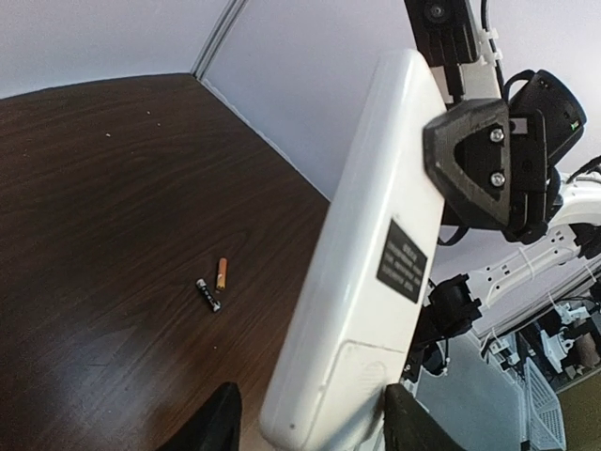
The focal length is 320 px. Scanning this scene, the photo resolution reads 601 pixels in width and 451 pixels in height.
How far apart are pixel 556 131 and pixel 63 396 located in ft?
1.479

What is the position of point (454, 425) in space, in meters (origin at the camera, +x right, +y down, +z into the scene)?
(0.261, 0.342, 0.457)

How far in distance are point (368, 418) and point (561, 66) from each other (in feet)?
2.255

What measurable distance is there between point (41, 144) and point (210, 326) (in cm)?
34.7

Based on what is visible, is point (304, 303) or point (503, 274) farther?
point (503, 274)

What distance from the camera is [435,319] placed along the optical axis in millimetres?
477

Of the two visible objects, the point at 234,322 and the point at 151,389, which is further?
the point at 234,322

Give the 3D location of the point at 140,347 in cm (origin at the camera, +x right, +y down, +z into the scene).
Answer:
(-16.9, 11.2, 27.3)

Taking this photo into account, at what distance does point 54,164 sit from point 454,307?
613mm

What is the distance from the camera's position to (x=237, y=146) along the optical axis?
59.7cm

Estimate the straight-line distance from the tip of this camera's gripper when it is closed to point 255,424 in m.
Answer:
0.255

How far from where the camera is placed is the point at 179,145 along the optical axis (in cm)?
49.5

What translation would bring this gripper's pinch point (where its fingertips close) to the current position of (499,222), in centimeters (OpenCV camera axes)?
(8.9, -5.9, 3.8)

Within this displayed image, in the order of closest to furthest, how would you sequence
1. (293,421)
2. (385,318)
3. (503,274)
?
(293,421) → (385,318) → (503,274)

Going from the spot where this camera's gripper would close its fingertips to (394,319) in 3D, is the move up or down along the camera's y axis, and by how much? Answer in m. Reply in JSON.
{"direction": "up", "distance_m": 0.028}

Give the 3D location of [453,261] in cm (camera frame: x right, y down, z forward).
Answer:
(33.9, 6.3, 69.0)

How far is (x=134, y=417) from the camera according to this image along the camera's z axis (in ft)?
0.741

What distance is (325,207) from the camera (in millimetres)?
649

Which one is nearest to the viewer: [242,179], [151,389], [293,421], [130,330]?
[293,421]

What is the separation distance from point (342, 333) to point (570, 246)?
1.576ft

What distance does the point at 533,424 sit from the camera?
638 millimetres

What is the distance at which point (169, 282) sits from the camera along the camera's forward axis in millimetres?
340

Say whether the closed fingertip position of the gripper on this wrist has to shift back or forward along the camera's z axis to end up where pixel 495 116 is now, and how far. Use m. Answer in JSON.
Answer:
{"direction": "forward", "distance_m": 0.028}

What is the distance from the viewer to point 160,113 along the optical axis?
51.5 cm

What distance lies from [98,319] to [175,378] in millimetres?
97

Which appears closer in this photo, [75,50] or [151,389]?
[151,389]

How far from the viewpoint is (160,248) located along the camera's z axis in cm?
35.8
